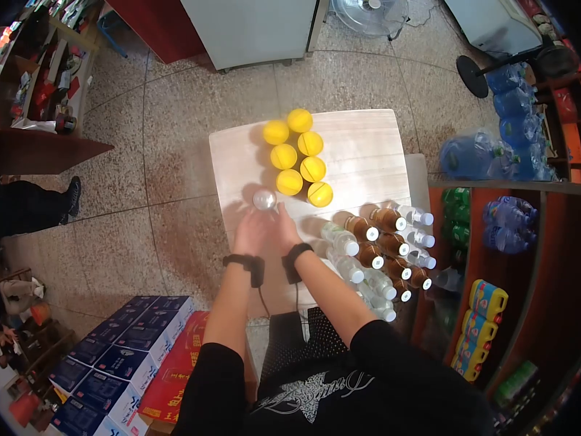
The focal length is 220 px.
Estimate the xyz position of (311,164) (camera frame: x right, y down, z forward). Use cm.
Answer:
(5.4, -13.3, 54.4)

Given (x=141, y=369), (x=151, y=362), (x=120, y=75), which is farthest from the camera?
(x=120, y=75)

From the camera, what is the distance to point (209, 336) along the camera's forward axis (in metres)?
0.301

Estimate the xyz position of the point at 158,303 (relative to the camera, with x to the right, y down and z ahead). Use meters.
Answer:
(-0.784, 0.515, 1.095)

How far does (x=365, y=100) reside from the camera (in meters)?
1.133

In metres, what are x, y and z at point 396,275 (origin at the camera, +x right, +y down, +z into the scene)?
(0.323, 0.172, 0.608)

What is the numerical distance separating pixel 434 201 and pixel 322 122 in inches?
32.83

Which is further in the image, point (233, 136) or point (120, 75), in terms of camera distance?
point (120, 75)

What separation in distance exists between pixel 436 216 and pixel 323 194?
90.2 centimetres

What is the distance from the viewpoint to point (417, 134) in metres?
1.162

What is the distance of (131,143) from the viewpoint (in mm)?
1093

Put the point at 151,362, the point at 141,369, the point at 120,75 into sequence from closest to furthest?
the point at 141,369
the point at 151,362
the point at 120,75

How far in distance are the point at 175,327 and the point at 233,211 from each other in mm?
779

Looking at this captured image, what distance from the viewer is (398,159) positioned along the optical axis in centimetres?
66.1

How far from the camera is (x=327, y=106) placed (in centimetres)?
113.9

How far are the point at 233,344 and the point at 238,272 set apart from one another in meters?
0.147

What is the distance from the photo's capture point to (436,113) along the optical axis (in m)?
1.143

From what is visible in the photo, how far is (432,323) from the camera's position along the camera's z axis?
1.053 meters

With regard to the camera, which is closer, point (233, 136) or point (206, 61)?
point (233, 136)

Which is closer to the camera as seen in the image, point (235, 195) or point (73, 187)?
point (235, 195)

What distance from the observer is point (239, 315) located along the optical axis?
1.118 ft

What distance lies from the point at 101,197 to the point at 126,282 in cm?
60.5

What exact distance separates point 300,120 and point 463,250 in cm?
121.5
